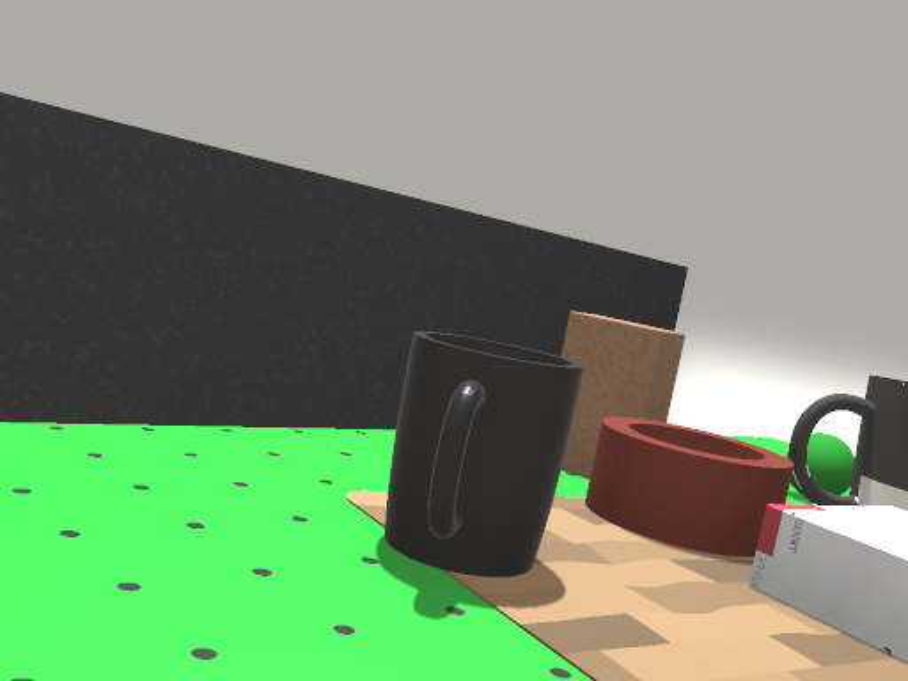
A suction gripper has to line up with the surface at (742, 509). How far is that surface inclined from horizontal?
90 degrees
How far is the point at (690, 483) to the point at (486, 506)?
15.4 cm
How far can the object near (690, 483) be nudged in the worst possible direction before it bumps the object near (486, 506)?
8.9 cm
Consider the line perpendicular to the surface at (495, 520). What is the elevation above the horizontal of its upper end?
4 degrees
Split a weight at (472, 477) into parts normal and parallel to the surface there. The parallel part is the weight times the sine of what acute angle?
88 degrees
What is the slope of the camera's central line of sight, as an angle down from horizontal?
5 degrees
